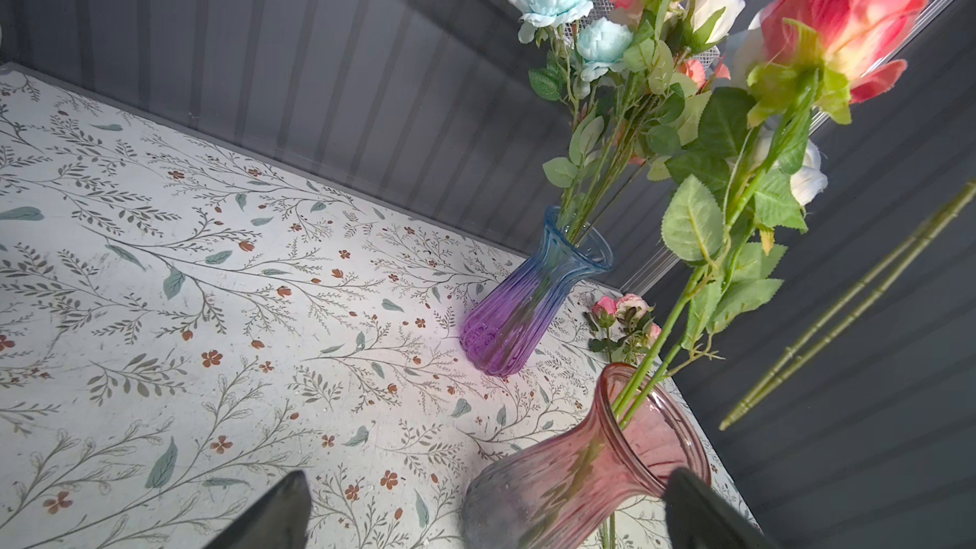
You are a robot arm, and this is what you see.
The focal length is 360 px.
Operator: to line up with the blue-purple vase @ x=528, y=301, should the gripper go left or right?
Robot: Right.
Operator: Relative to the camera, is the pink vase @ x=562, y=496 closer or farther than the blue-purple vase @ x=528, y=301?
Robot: Closer.
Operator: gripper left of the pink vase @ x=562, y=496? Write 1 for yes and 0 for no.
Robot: 1
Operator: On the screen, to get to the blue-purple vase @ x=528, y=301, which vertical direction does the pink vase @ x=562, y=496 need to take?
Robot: Up.
